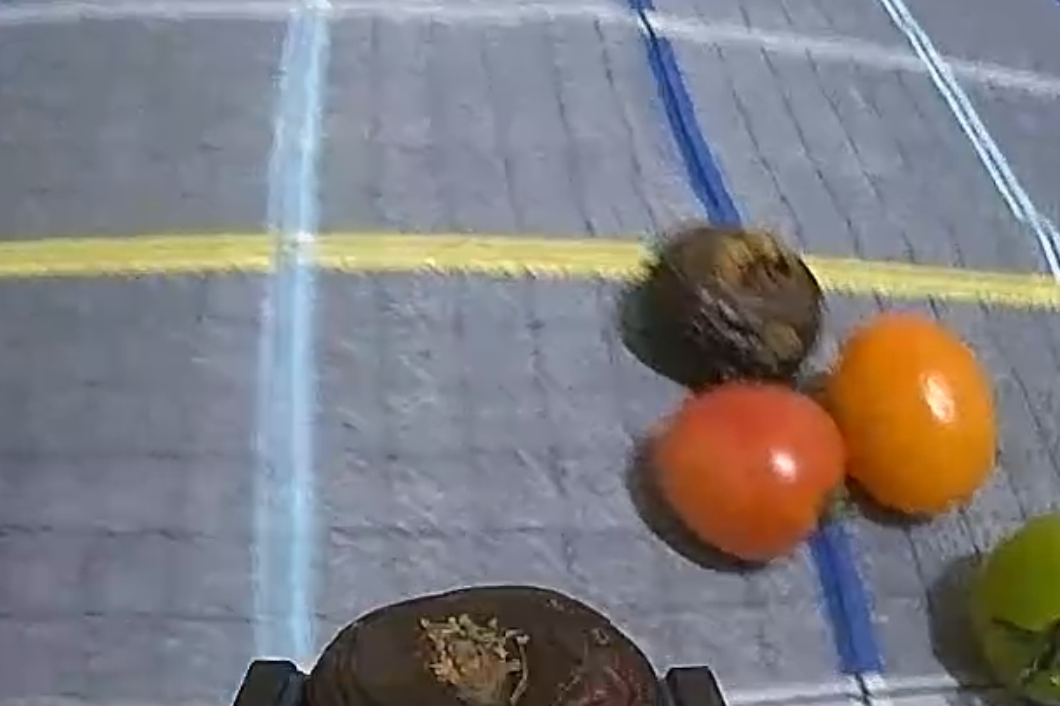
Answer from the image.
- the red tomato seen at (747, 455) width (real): 3 centimetres
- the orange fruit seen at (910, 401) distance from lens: 19 centimetres
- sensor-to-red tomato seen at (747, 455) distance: 18 centimetres
